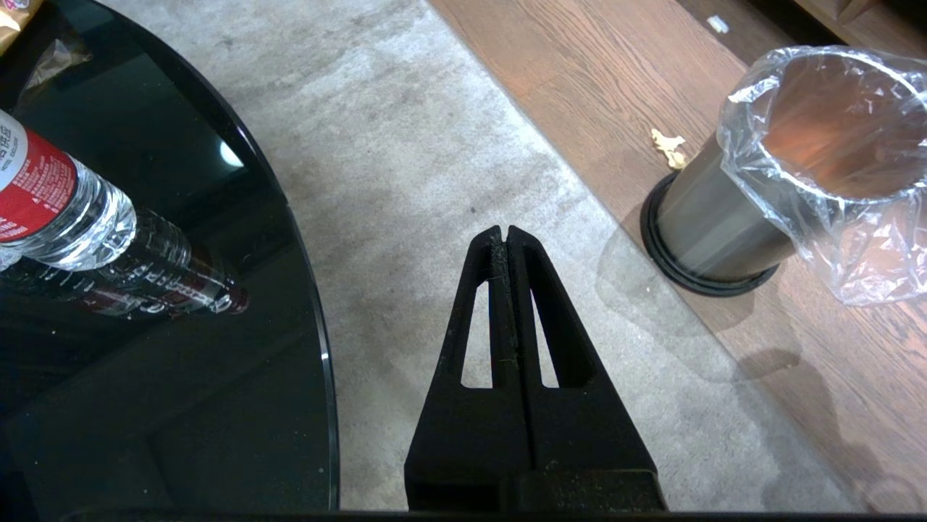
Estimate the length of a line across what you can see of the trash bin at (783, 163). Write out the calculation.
True size: about 27.4 cm
Edges: (783, 48), (783, 259)
Size in pixels = 259 - 48 = 211 px
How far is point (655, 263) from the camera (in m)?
0.780
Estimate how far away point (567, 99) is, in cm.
89.5
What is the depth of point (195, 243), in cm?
32.4
